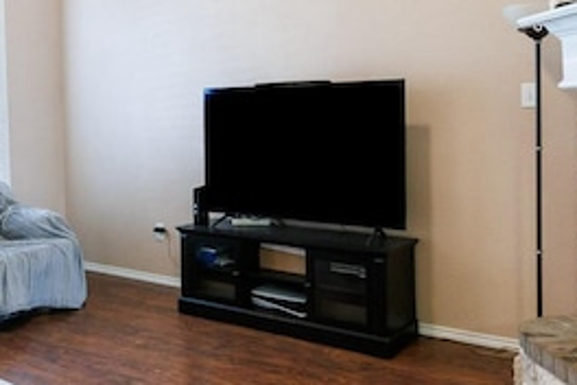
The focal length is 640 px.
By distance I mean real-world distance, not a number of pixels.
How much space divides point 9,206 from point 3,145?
0.63 metres

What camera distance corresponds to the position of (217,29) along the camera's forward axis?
4138mm

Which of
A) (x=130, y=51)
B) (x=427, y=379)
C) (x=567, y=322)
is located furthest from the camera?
(x=130, y=51)

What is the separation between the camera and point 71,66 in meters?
5.07

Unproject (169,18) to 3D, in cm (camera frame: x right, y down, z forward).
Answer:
(-84, -123, 437)

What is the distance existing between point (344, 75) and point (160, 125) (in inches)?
61.3

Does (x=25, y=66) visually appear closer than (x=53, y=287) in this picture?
No

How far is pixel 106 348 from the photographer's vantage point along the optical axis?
11.4ft

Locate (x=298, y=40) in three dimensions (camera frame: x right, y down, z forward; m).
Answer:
(0.06, -0.93, 3.80)

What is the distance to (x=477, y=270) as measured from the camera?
11.0 feet

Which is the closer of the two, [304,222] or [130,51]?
[304,222]

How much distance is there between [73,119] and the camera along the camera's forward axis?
513 centimetres

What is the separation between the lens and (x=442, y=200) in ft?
11.2

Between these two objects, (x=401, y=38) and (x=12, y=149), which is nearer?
(x=401, y=38)

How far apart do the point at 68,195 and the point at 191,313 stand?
74.6 inches

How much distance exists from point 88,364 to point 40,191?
2.22m

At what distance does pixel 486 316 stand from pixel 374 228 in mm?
722

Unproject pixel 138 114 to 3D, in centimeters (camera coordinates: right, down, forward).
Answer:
(-111, -59, 468)

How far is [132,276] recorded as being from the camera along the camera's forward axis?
488 centimetres

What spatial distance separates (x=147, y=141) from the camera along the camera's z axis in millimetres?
4659

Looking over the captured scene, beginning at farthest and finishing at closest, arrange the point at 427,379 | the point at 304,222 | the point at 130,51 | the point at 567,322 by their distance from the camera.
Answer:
the point at 130,51 > the point at 304,222 > the point at 427,379 > the point at 567,322

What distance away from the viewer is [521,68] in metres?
3.10

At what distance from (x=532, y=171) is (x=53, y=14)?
3.88 meters
